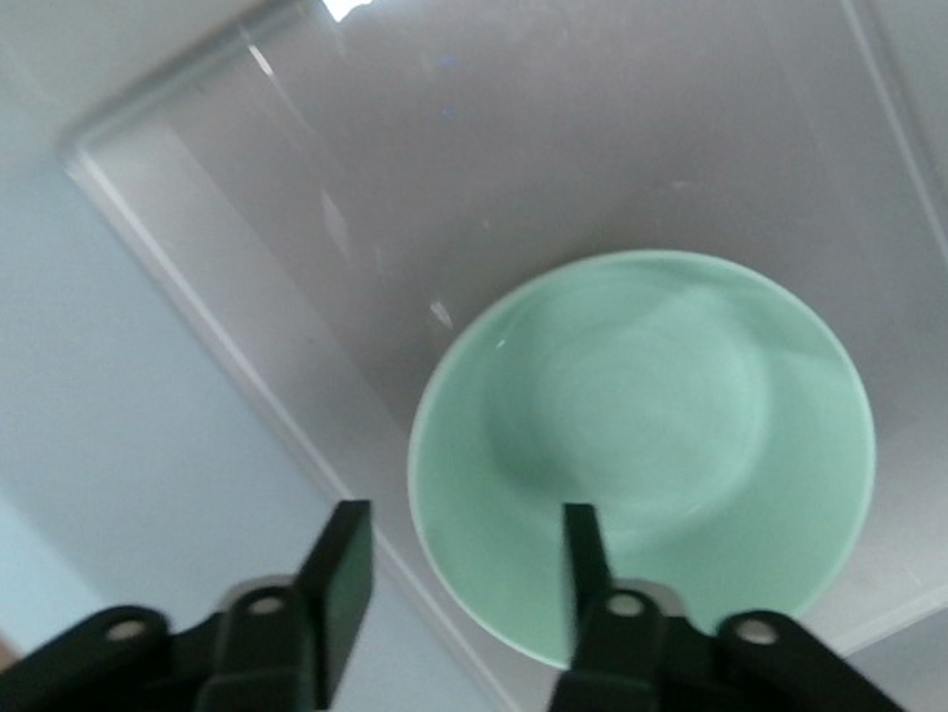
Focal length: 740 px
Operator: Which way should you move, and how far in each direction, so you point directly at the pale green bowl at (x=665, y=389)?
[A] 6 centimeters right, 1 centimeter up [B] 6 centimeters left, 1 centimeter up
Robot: [A]
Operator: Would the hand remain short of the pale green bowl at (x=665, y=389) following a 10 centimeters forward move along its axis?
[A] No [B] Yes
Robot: [A]
